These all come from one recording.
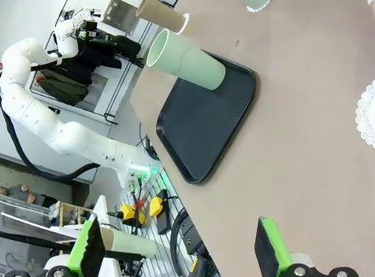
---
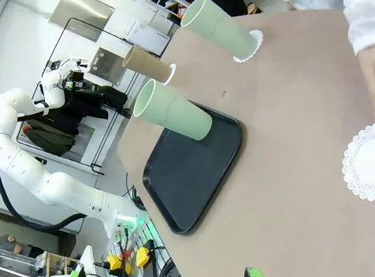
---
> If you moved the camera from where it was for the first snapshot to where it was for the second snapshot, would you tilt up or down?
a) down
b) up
b) up
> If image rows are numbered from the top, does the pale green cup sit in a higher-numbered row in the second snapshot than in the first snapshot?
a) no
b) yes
b) yes
